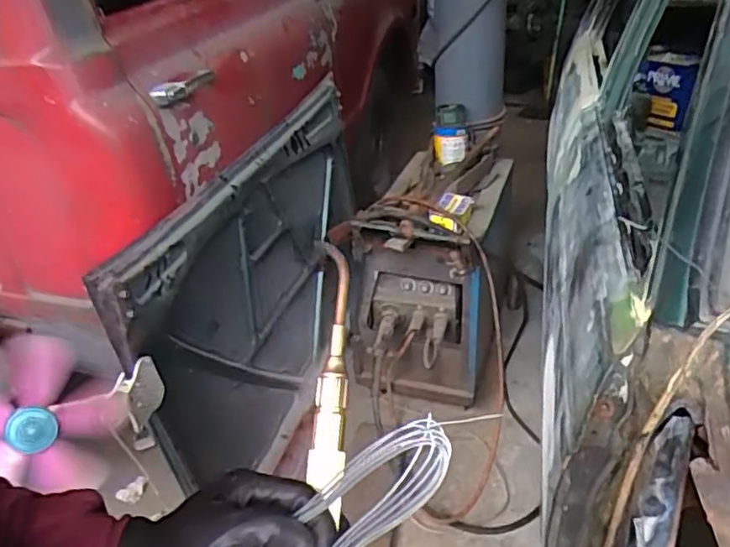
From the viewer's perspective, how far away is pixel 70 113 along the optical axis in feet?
3.77

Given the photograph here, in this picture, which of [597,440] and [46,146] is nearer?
[597,440]

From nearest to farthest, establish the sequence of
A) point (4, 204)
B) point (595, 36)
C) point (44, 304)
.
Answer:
point (4, 204) → point (44, 304) → point (595, 36)

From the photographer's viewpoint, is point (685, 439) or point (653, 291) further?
point (653, 291)

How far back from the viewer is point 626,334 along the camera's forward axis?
66.1cm

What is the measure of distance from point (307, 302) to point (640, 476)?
4.509 feet

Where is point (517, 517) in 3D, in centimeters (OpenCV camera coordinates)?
(40.8, 65.4, 167.9)

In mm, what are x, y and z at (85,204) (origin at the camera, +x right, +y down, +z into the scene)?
(-584, -145, 1308)

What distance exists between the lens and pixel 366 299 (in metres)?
1.78

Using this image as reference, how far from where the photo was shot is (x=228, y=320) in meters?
1.57

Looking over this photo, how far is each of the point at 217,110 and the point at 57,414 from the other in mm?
724

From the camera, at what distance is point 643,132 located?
2.22 meters

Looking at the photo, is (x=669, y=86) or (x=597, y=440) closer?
(x=597, y=440)

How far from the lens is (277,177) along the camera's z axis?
5.546 ft

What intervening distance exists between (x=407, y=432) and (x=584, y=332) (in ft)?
1.40

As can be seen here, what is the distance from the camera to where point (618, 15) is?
213.4 centimetres

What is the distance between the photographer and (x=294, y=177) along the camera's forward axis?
5.808 feet

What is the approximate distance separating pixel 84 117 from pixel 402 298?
94.6 centimetres

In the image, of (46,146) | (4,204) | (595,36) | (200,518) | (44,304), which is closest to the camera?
(200,518)

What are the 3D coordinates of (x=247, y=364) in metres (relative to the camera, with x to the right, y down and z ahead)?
(-0.306, 0.237, 1.632)

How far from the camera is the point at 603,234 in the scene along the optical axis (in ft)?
2.83

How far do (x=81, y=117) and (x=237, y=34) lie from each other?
1.585ft

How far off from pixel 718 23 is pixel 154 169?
99.4 centimetres
